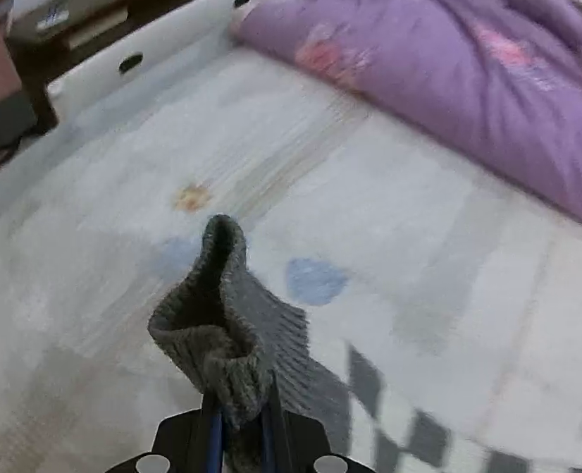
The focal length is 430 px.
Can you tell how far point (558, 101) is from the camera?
~19.0 in
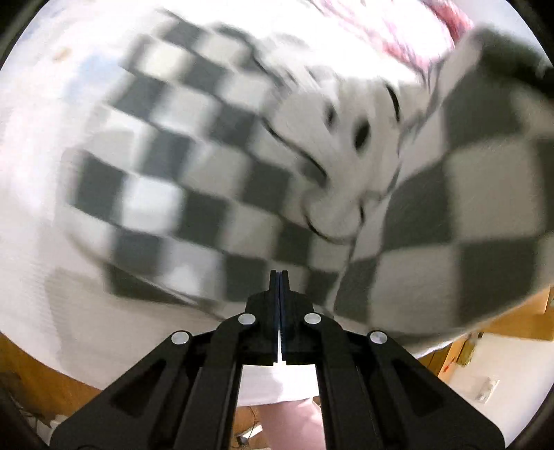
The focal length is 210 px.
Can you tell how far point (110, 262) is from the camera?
~7.5 in
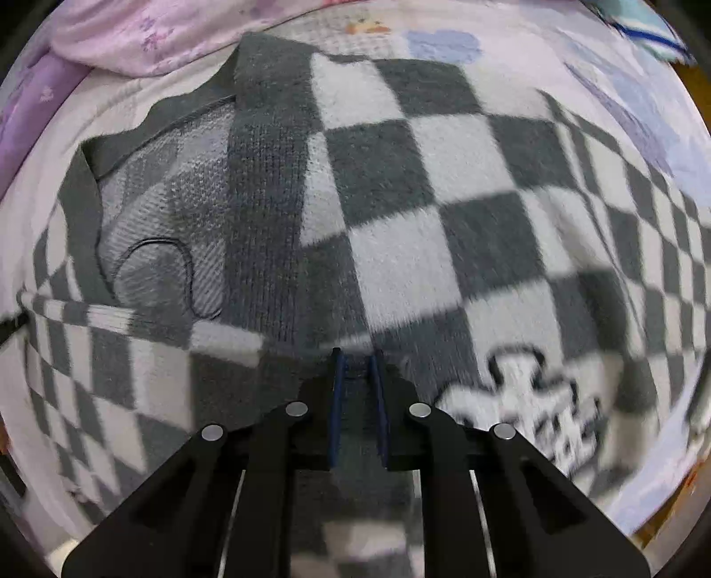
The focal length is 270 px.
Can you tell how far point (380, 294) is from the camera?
~4.6 in
